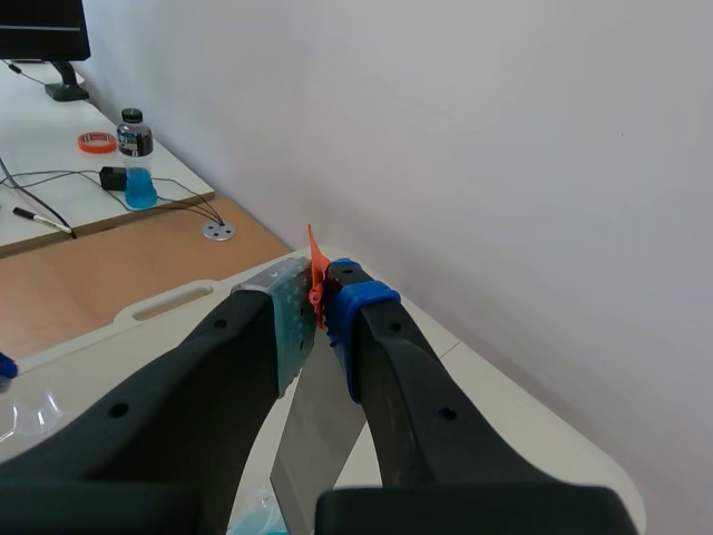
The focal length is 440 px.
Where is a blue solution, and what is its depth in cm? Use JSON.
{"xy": [139, 192], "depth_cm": 99.2}
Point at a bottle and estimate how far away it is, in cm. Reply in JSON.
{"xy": [135, 136], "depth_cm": 89.5}
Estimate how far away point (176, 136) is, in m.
1.196
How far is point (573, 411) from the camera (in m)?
0.678
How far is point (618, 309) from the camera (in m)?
0.578
